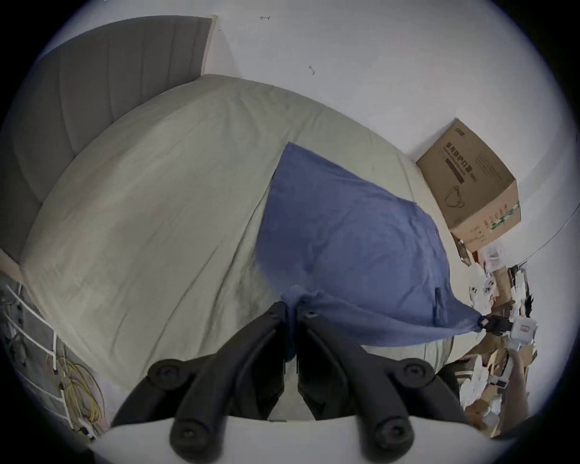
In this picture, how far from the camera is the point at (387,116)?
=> ~76.4 centimeters
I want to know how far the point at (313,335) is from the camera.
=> ~7.3 centimeters
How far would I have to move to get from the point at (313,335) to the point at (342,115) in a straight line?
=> ~103.2 centimeters
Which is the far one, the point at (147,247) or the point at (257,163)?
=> The point at (257,163)
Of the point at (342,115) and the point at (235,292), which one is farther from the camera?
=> The point at (342,115)
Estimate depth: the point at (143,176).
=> ~23.0 centimeters
